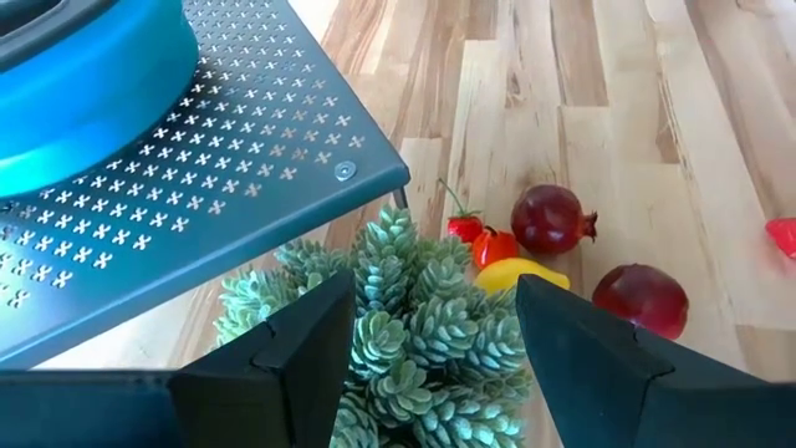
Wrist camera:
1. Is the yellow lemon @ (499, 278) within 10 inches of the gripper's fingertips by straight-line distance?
yes
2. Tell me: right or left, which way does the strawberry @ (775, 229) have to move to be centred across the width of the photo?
left
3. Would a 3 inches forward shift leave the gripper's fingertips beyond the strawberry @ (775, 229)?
no
